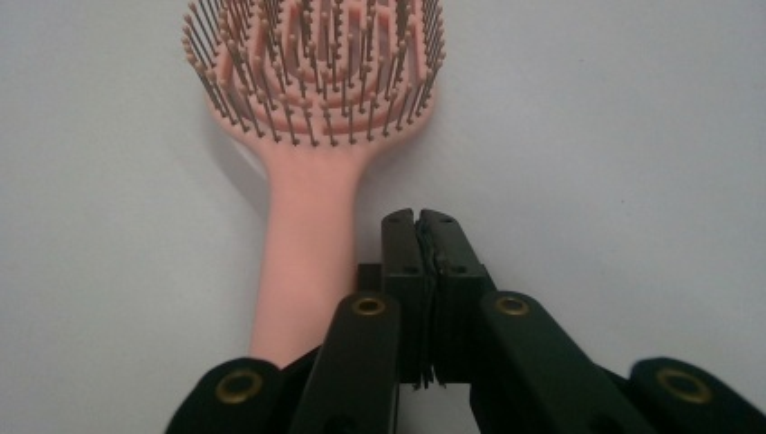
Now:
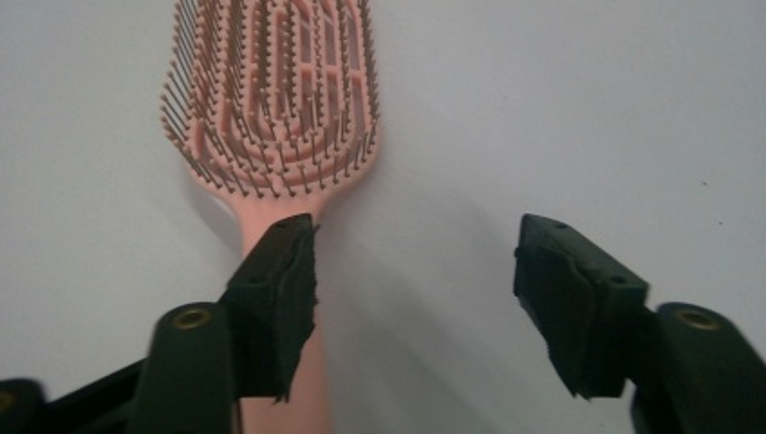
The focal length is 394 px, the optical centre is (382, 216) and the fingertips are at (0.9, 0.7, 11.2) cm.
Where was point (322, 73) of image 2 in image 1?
[373, 11]
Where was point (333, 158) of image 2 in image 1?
[383, 107]
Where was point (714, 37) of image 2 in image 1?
out of view
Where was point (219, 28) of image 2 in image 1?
out of view
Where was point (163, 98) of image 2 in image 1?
[187, 18]
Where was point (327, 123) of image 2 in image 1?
[378, 66]
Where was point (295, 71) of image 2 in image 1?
[342, 8]
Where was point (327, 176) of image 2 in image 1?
[376, 127]
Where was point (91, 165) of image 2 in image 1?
[99, 95]
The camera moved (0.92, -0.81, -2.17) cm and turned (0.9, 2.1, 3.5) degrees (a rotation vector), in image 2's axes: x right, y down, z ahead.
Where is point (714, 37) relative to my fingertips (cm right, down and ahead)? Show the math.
Match in image 1: out of view, so can't triangulate
Depth by eye: about 19.6 cm
Right of the camera: about 16.7 cm
Down from the camera: about -9.0 cm
Offset = (right, down, depth) - fingertips = (16.7, -9.0, 19.6) - (0.9, 0.7, 11.2) = (15.8, -9.7, 8.4) cm
Is that point where the fingertips would close? no
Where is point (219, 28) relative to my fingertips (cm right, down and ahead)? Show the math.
Match in image 1: out of view, so can't triangulate
Depth by eye: about 15.4 cm
Right of the camera = (x - centre x) * depth / focal length = (219 - 382) * 15.4 / 394 = -6.4 cm
Down from the camera = (y - centre y) * depth / focal length = (28 - 216) * 15.4 / 394 = -7.3 cm
Offset = (right, down, depth) - fingertips = (-6.4, -7.3, 15.4) - (0.9, 0.7, 11.2) = (-7.3, -8.0, 4.2) cm
Is that point where the fingertips would close? no
